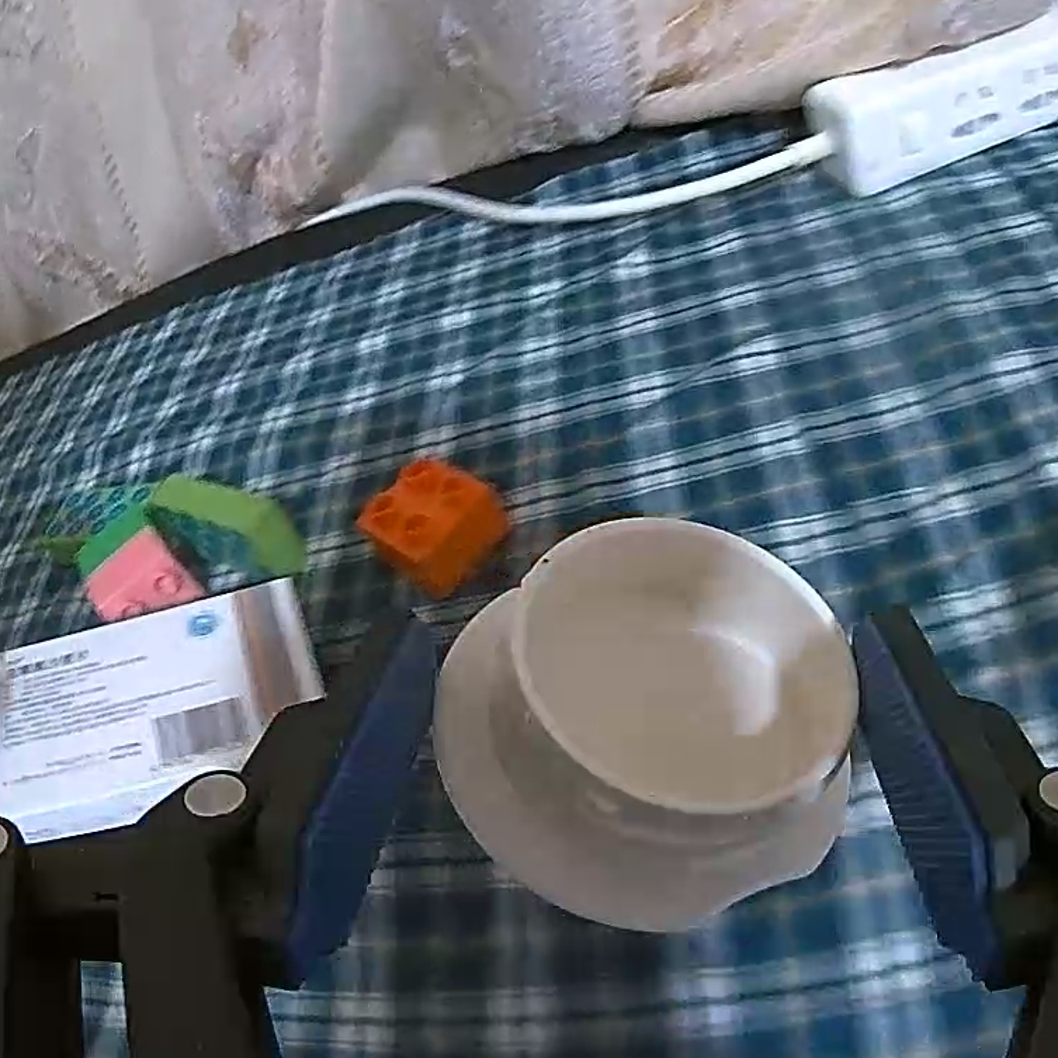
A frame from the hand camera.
If the robot grabbed at the view's centre and missed the blue plaid cloth at <951, 388>, which way should the next attempt move, left or right?
(1) left
(2) right
2
If the blue plaid cloth at <951, 388> were slid sideways to the nearer side edge of the photo, which edge would it reach, left or right?
(1) right
(2) left
1
